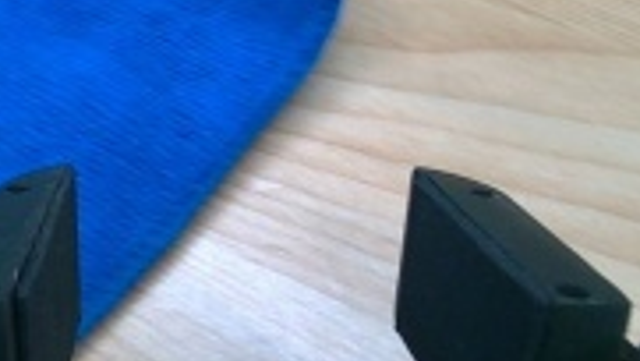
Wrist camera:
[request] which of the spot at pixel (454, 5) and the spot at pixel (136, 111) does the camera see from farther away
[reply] The spot at pixel (454, 5)
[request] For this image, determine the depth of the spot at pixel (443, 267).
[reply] About 9.4 centimeters
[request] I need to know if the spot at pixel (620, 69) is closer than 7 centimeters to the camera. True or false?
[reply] False
